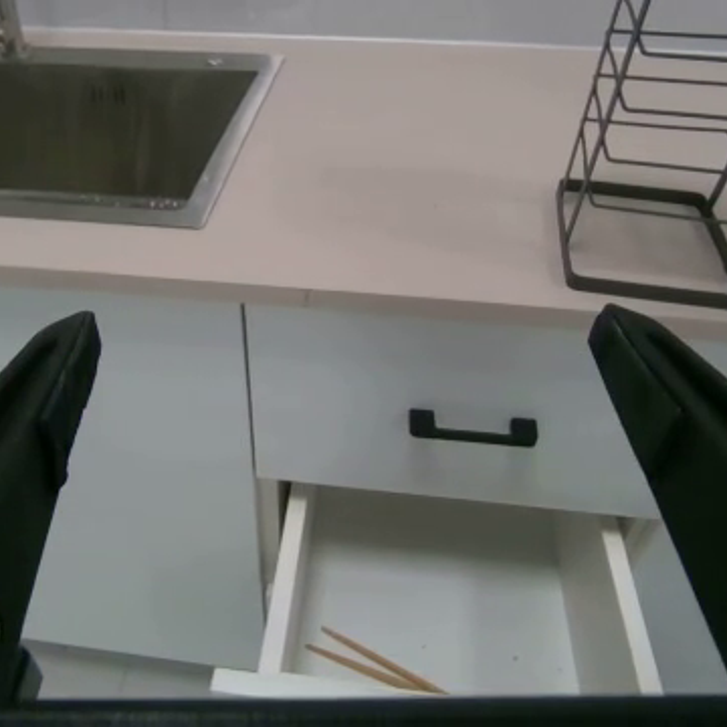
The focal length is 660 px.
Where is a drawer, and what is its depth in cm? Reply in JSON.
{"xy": [481, 588], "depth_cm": 71.6}
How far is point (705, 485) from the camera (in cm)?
9.6
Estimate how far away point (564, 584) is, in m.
0.71
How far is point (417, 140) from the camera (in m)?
0.63
